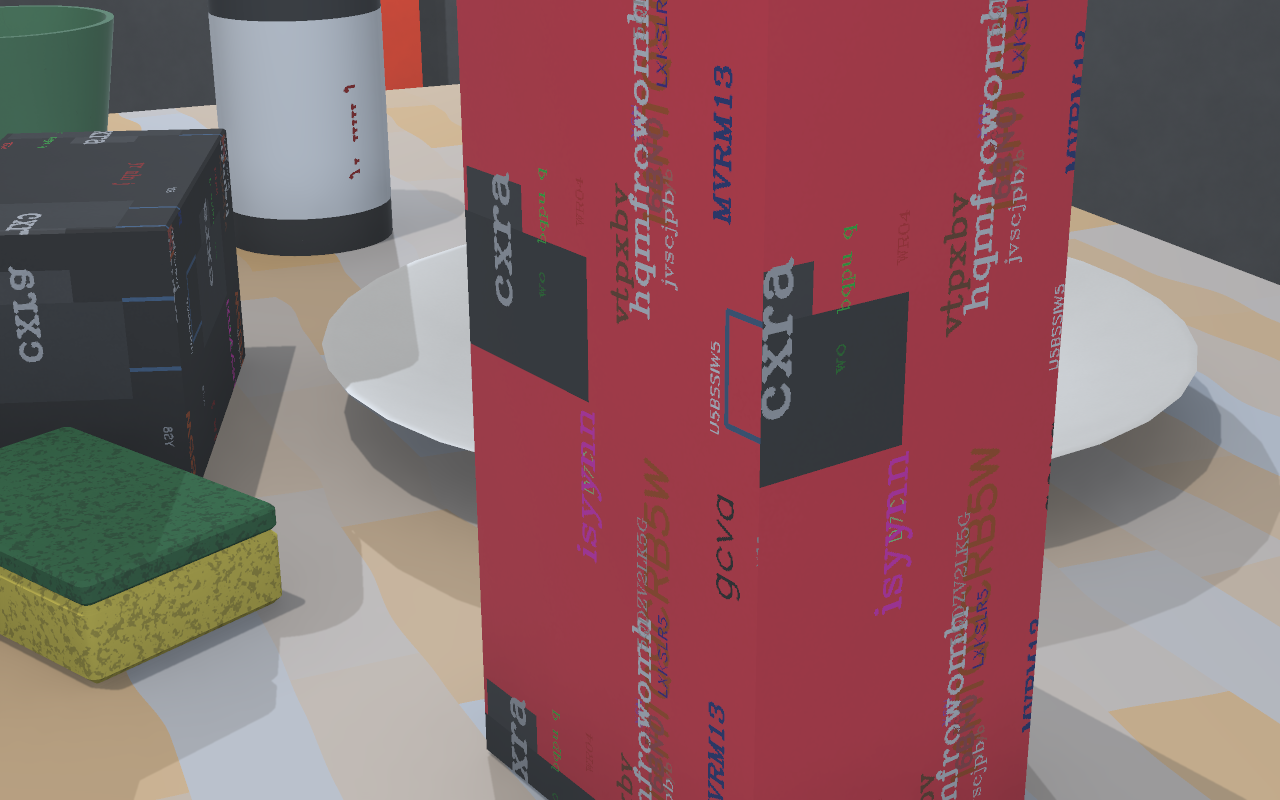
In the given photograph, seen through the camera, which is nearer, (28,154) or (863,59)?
(863,59)

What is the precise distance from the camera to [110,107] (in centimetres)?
355.2

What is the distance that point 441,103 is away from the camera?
1.013m

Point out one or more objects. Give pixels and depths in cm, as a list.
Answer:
- box (119, 289): 47.7 cm

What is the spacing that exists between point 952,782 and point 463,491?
0.685 ft

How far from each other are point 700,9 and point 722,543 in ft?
0.276

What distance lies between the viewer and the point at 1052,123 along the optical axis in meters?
0.298

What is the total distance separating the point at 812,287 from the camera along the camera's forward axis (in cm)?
27.7

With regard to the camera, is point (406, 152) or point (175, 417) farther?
point (406, 152)

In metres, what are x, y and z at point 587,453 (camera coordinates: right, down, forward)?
(-0.009, 0.009, 0.322)

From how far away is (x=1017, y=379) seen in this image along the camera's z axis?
311mm

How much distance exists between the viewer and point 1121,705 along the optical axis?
39.6 centimetres

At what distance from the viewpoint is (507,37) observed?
31.4cm

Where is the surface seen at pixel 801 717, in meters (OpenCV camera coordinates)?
(0.027, 0.053, 0.303)

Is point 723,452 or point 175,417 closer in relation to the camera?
point 723,452

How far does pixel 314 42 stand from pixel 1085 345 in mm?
316

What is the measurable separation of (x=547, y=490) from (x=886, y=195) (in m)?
0.091

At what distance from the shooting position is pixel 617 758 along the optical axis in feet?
1.101
